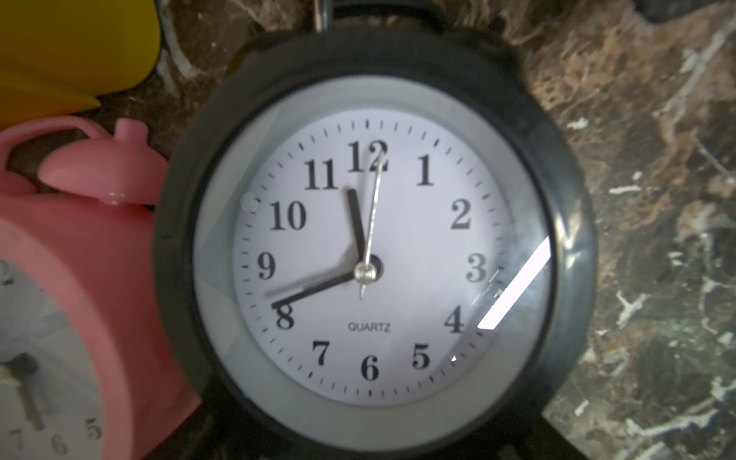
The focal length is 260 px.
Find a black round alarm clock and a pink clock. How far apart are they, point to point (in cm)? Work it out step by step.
Black round alarm clock: pixel (351, 157), depth: about 6.5 cm
Pink clock: pixel (93, 240), depth: about 7.2 cm
Difference across the image: about 7.5 cm
Depth difference = 7.2 - 6.5 = 0.7 cm
Distance = sqrt(difference across the image^2 + depth difference^2) = sqrt(7.5^2 + 0.7^2) = 7.5 cm
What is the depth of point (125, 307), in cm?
7.1
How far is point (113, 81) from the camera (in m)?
0.09
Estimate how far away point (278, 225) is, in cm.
6.7
